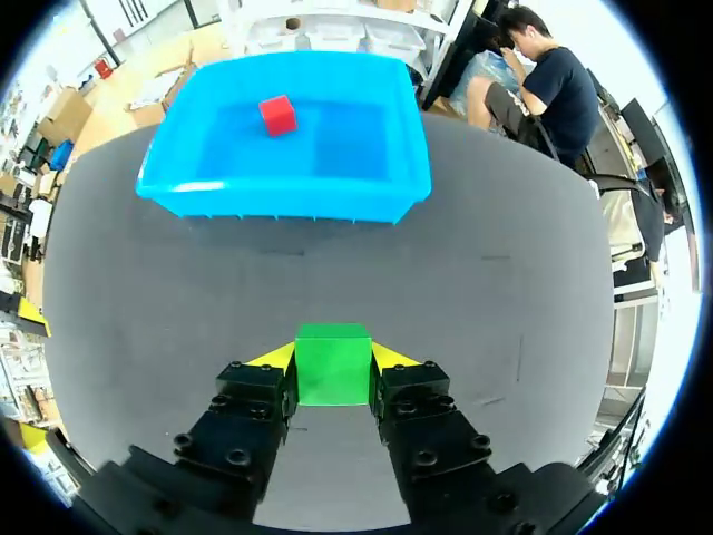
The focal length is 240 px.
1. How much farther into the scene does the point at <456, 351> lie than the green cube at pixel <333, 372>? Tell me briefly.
Looks like 92 mm.
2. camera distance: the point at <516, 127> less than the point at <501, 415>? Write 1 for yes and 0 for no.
0
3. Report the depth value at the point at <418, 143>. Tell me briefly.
The point at <418, 143> sits about 143 mm away.
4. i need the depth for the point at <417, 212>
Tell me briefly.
Depth: 211 mm.
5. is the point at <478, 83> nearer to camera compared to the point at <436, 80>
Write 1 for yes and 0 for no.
1
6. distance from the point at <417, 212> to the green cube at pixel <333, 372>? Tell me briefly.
The distance is about 166 mm.
